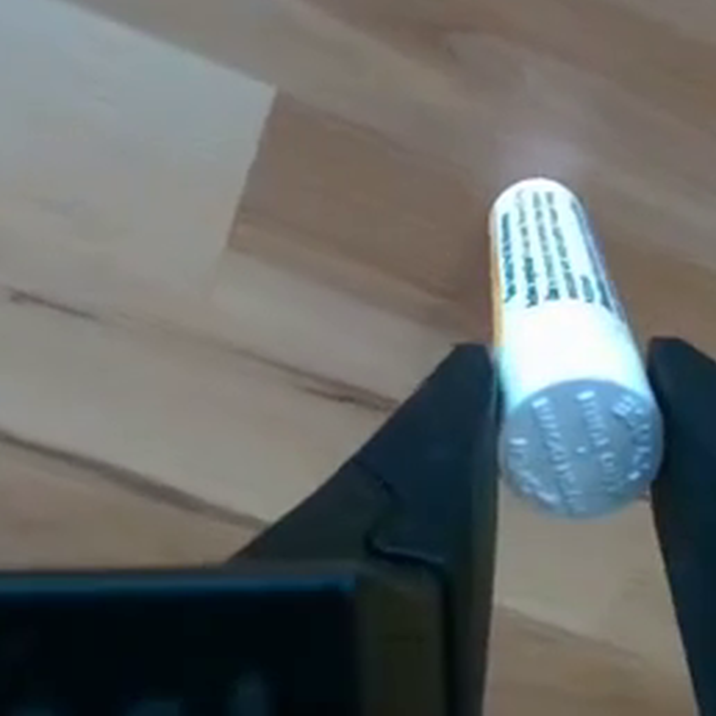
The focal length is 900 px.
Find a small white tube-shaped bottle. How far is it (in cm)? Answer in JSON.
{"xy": [578, 450], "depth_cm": 9.0}
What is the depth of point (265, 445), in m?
0.18
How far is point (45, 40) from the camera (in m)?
0.16
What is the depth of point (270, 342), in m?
0.18
